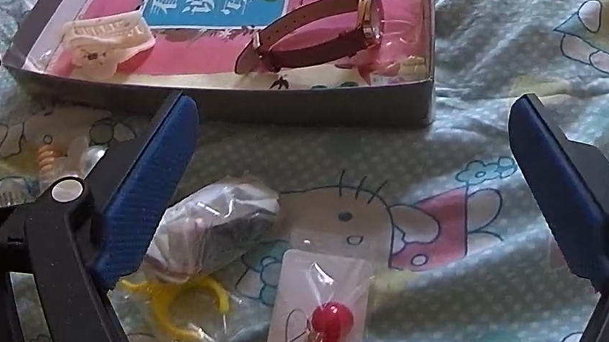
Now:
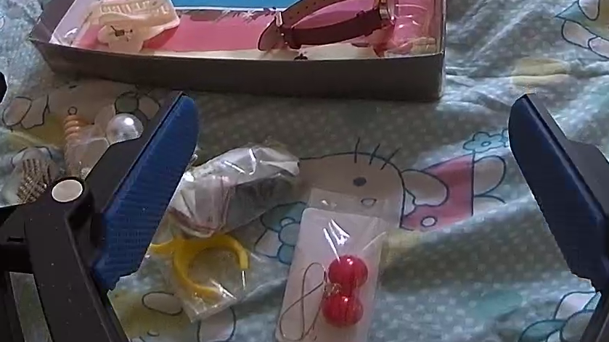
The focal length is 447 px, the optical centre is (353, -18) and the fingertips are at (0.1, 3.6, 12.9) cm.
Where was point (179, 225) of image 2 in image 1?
[154, 271]
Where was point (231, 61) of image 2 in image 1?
[205, 90]
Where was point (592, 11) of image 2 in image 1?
[593, 22]
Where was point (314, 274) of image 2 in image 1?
[297, 320]
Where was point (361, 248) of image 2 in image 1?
[347, 294]
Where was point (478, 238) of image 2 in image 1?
[472, 280]
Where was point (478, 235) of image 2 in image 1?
[472, 277]
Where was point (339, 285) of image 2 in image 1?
[323, 334]
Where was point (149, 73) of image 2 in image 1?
[125, 98]
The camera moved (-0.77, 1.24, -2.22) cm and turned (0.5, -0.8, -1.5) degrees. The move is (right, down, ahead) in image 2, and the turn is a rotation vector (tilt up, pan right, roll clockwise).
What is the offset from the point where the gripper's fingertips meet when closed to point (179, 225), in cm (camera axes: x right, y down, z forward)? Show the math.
Same point in image 1: (154, 271)
Lens distortion: too large to triangulate
Depth by eye ≈ 17.0 cm
Right of the camera ≈ -7.9 cm
Down from the camera ≈ 11.1 cm
From the fingertips = (right, down, depth) − fingertips = (-7.9, 11.1, 17.0) − (0.1, 3.6, 12.9) = (-8.0, 7.5, 4.1) cm
Between the fingers? no
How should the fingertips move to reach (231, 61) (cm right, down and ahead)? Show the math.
Same point in image 1: (205, 90)
Lens distortion: too large to triangulate
Depth by eye ≈ 24.3 cm
Right of the camera ≈ -6.9 cm
Down from the camera ≈ 4.5 cm
From the fingertips = (right, down, depth) − fingertips = (-6.9, 4.5, 24.3) − (0.1, 3.6, 12.9) = (-7.0, 0.9, 11.4) cm
Between the fingers? no
